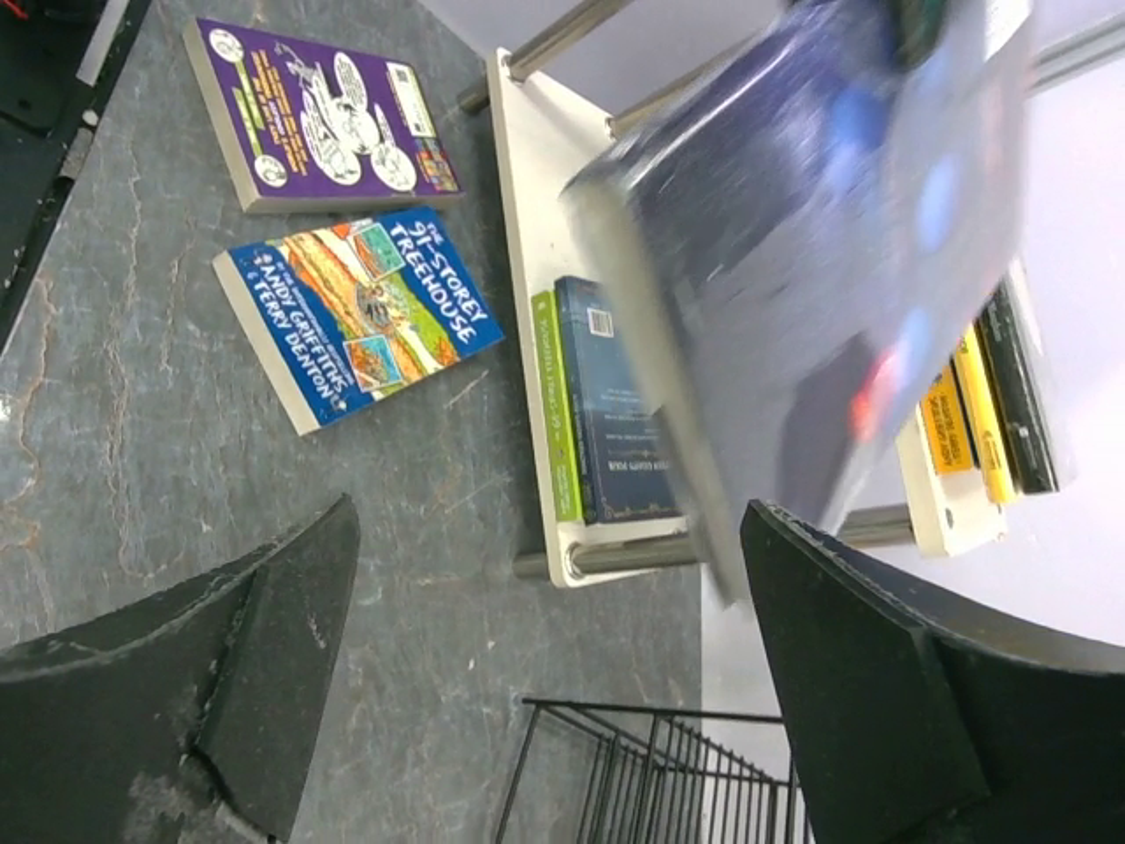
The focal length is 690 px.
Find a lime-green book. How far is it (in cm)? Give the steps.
Location: (552, 378)
Edges: (542, 293), (570, 520)
Size in the image = √((570 − 542)² + (520 − 293)²) = 229 px
Real size ≈ 19.3 cm
Distance = focal length × real size ÷ size in the image = 690 × 19.3 ÷ 229 = 58.2 cm
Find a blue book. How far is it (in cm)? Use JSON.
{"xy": [623, 479], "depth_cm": 57.2}
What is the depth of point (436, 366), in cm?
55.0
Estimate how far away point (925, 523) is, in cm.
38.3
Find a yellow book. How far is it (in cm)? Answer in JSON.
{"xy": [1002, 470], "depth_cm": 36.6}
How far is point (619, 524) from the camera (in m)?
0.60
